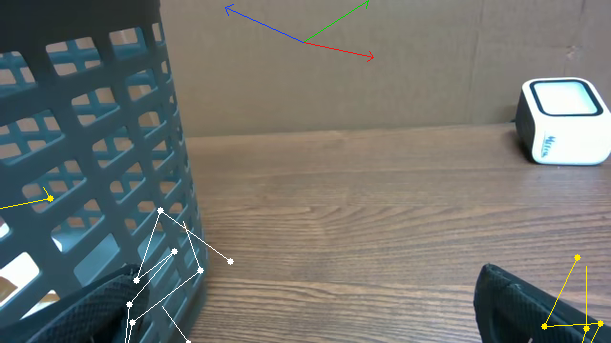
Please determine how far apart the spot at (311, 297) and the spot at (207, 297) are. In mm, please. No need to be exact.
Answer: 103 mm
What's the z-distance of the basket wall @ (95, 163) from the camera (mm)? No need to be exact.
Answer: 149 mm
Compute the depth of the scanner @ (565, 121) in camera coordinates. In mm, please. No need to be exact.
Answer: 409 mm
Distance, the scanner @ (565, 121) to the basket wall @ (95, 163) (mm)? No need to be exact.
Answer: 521 mm
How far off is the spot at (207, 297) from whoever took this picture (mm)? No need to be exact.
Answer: 302 mm
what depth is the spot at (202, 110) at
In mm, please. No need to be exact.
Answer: 667 mm
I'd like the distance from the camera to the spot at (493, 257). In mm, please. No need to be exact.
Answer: 305 mm
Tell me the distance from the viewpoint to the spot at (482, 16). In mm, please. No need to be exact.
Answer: 499 mm
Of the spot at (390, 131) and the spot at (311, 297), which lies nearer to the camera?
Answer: the spot at (311, 297)
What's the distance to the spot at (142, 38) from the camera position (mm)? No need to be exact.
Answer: 180 mm
